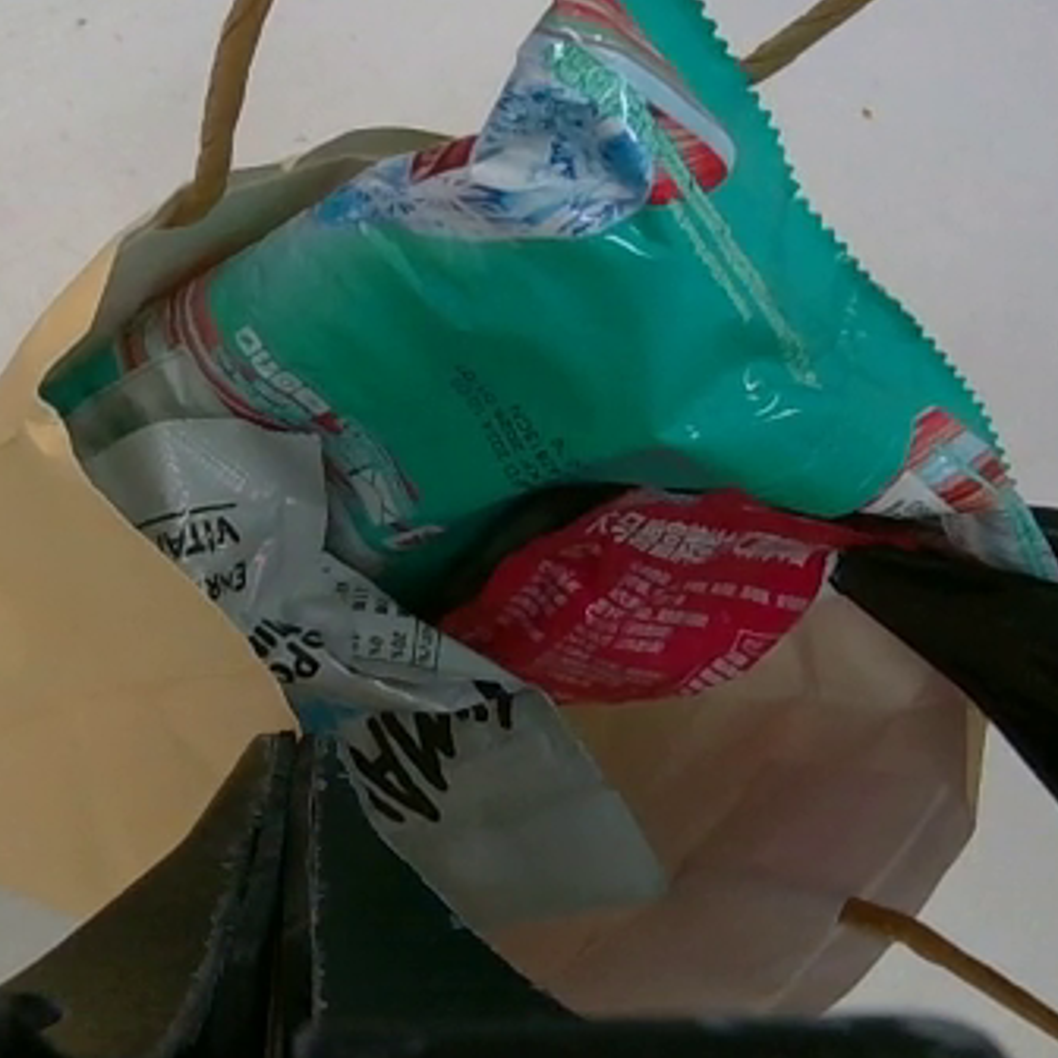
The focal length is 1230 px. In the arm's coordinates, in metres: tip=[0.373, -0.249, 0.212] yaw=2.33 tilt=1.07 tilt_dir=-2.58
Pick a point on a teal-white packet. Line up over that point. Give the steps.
Teal-white packet: at (602, 313)
Where the gripper would land: (76, 763)
Error right in the picture ≈ 0.025 m
Error up in the picture ≈ 0.047 m
Picture right, in the arm's axes = (cos(yaw), sin(yaw)) = (cos(2.33), sin(2.33)) = (-0.688, 0.725)
Picture up, in the arm's axes = (-sin(yaw), cos(yaw)) = (-0.725, -0.688)
Move = error right × picture right + error up × picture up = 0.025 × (-0.688, 0.725) + 0.047 × (-0.725, -0.688) = (-0.051, -0.014) m
Target = tip + move = (0.373, -0.249) + (-0.051, -0.014) = (0.322, -0.263) m
Distance to move = √((-0.051)² + (-0.014)²) = 0.053 m
Lined up before the move (within 0.02 m)? 0.053 ≥ 0.02, so no
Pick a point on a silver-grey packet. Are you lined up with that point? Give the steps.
Silver-grey packet: at (351, 675)
Where the gripper would land: (76, 763)
Error right in the picture ≈ 0.015 m
Error up in the picture ≈ 0.010 m
Picture right, in the arm's axes = (cos(yaw), sin(yaw)) = (cos(2.33), sin(2.33)) = (-0.688, 0.725)
Picture up, in the arm's axes = (-sin(yaw), cos(yaw)) = (-0.725, -0.688)
Move = error right × picture right + error up × picture up = 0.015 × (-0.688, 0.725) + 0.010 × (-0.725, -0.688) = (-0.018, 0.004) m
Target = tip + move = (0.373, -0.249) + (-0.018, 0.004) = (0.355, -0.245) m
Distance to move = √((-0.018)² + 0.004²) = 0.018 m
Lined up (within 0.02 m)? 0.018 < 0.02, so yes
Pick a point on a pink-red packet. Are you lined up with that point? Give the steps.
Pink-red packet: at (662, 596)
Where the gripper would land: (76, 763)
Error right in the picture ≈ 0.065 m
Error up in the picture ≈ 0.024 m
Picture right, in the arm's axes = (cos(yaw), sin(yaw)) = (cos(2.33), sin(2.33)) = (-0.688, 0.725)
Picture up, in the arm's axes = (-sin(yaw), cos(yaw)) = (-0.725, -0.688)
Move = error right × picture right + error up × picture up = 0.065 × (-0.688, 0.725) + 0.024 × (-0.725, -0.688) = (-0.062, 0.031) m
Target = tip + move = (0.373, -0.249) + (-0.062, 0.031) = (0.311, -0.218) m
Distance to move = √((-0.062)² + 0.031²) = 0.069 m
Lined up (within 0.02 m)? 0.069 ≥ 0.02, so no
